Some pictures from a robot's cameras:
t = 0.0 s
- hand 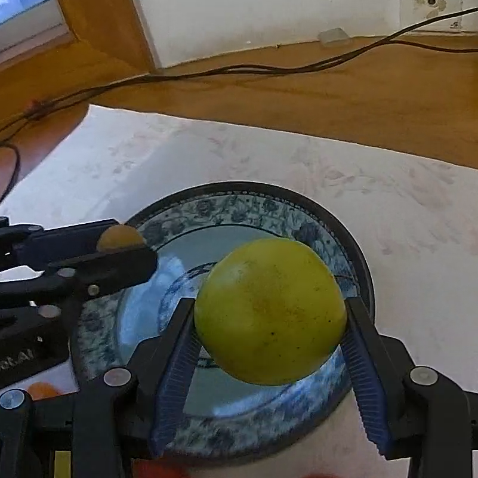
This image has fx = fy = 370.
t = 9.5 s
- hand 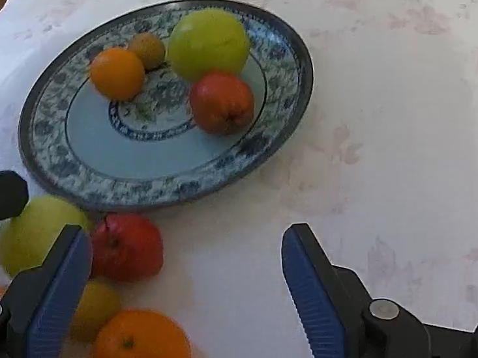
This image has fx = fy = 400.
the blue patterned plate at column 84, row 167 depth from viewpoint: 21.1 cm
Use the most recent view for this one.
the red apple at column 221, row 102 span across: 3.3 cm
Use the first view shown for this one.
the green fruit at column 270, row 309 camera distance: 9.3 cm
